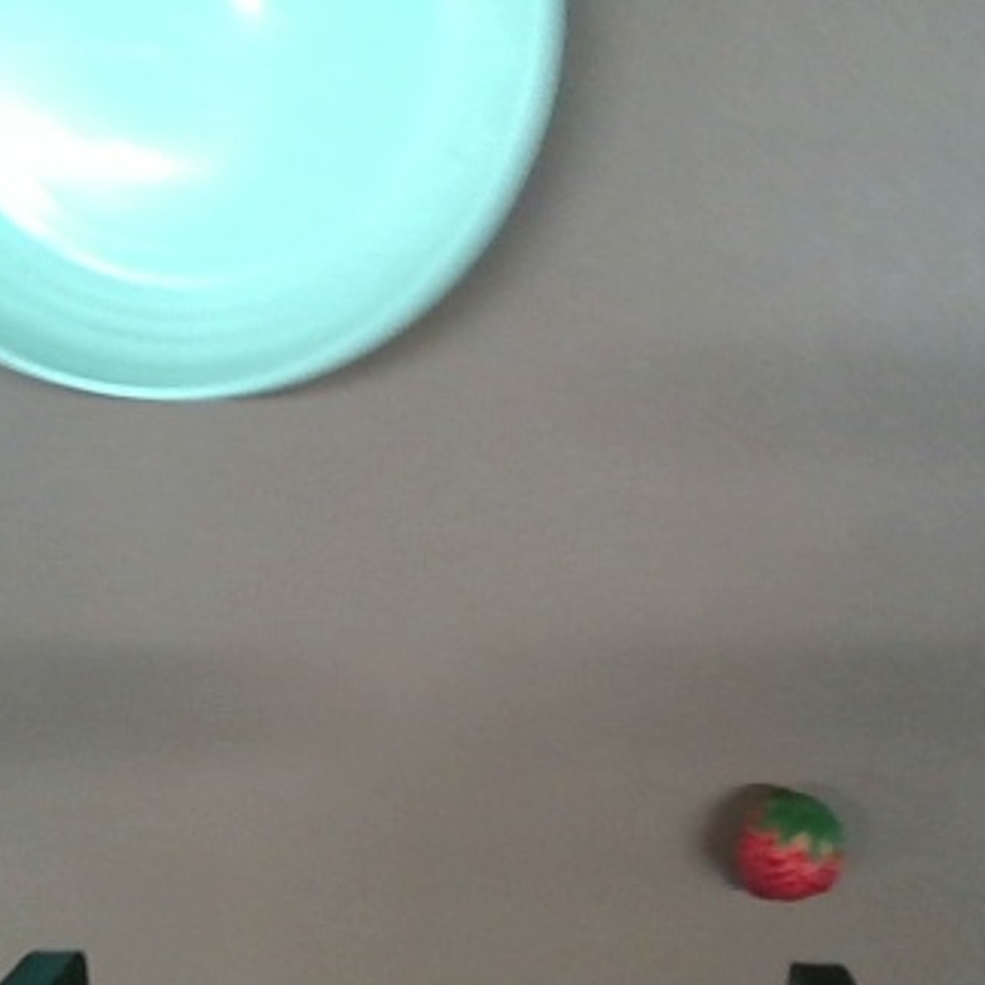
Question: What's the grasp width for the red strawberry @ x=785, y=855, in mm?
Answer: My estimate is 31 mm.

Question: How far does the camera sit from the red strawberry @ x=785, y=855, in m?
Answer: Somewhere near 0.352 m.

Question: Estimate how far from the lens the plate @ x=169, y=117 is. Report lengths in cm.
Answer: The camera is 31.1 cm from the plate @ x=169, y=117.

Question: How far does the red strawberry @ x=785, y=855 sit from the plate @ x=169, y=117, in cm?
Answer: I'd say 27.0 cm.

